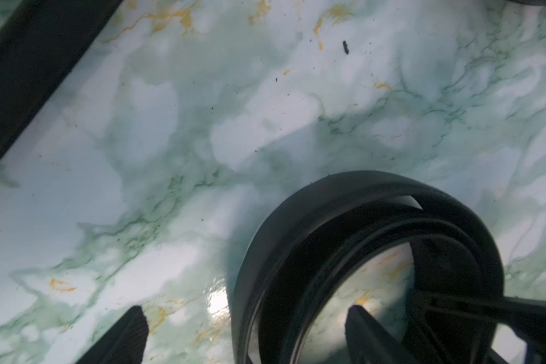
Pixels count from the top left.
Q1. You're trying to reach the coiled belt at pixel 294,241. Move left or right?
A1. Right.

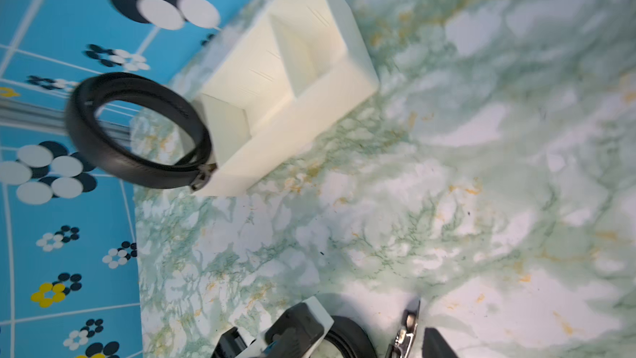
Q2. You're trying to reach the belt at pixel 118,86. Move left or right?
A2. Left.

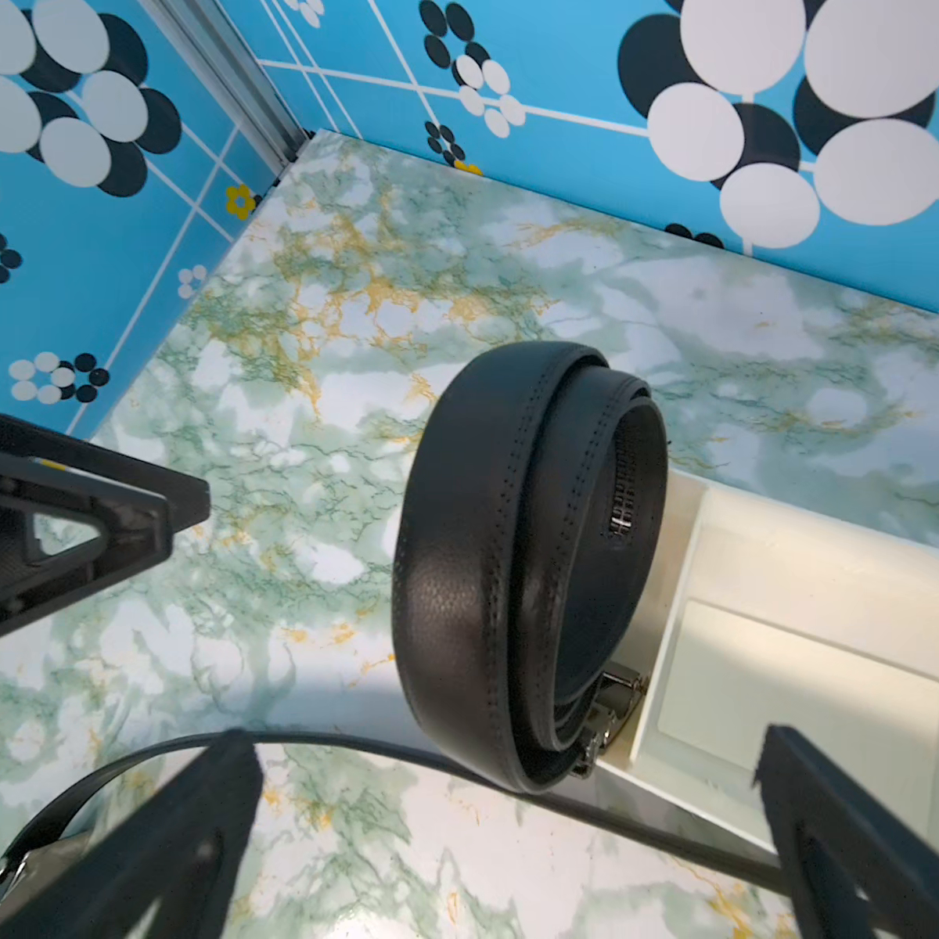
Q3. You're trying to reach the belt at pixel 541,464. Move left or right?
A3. Right.

